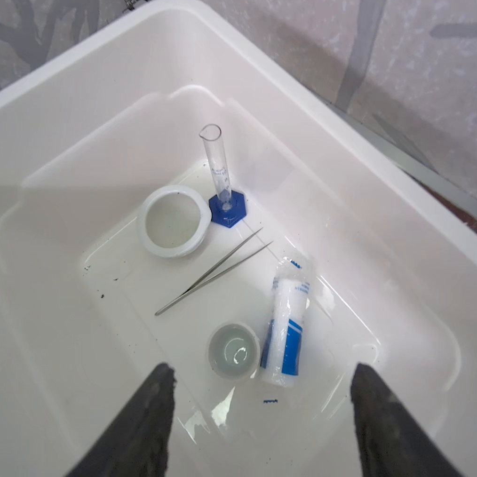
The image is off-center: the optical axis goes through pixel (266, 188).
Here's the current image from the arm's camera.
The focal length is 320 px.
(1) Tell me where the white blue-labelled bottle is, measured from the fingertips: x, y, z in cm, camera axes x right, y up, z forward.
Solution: [2.7, -5.6, 18.1]
